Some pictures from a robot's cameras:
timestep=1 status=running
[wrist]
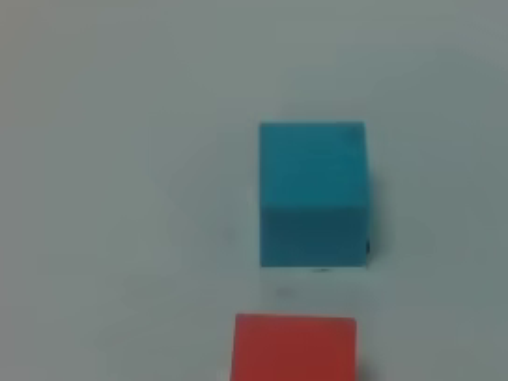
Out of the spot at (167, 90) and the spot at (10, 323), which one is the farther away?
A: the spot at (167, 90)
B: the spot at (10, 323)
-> A
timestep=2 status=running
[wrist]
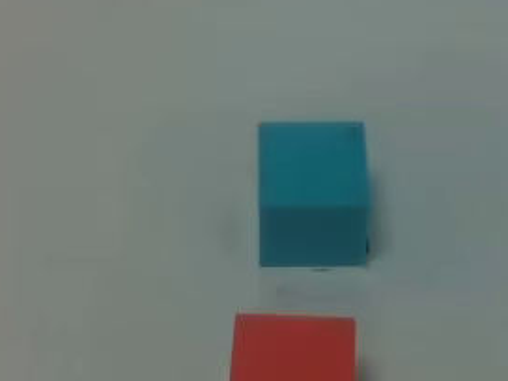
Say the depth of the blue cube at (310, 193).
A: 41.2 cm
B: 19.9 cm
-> A
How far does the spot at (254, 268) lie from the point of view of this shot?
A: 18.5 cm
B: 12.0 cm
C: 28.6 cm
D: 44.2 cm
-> D
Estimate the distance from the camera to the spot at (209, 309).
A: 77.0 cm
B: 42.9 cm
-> B
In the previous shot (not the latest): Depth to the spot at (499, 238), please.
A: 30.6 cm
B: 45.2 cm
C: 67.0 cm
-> B
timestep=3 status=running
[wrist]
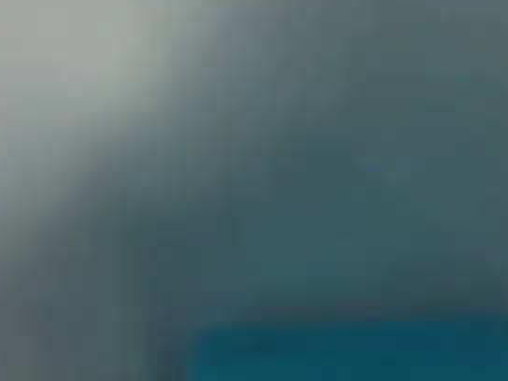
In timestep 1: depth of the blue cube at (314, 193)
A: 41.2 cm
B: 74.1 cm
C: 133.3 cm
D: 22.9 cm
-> A
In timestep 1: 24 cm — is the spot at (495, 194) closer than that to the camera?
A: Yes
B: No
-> B
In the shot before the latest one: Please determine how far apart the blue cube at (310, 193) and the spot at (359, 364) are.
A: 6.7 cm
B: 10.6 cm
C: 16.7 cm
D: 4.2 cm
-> A
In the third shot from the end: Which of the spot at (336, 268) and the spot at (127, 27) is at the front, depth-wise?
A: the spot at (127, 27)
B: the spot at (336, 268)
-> B
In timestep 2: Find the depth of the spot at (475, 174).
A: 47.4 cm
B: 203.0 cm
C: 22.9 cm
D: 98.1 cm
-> A
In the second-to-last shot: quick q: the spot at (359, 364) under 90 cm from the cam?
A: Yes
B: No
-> A
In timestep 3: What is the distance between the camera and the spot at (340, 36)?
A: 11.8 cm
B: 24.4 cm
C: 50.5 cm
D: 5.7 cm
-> A
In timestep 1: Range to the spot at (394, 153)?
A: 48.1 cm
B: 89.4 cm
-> A
